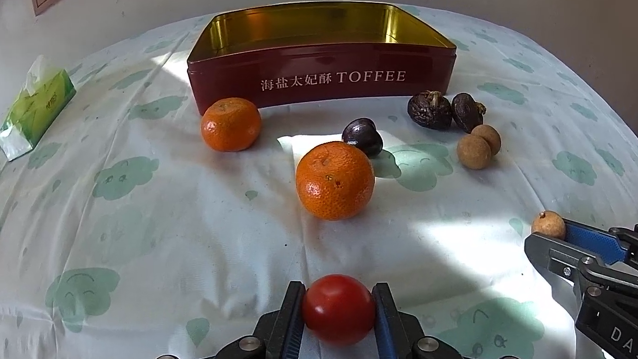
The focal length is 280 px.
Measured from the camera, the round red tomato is 98 millimetres away.
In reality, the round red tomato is 28 millimetres wide.
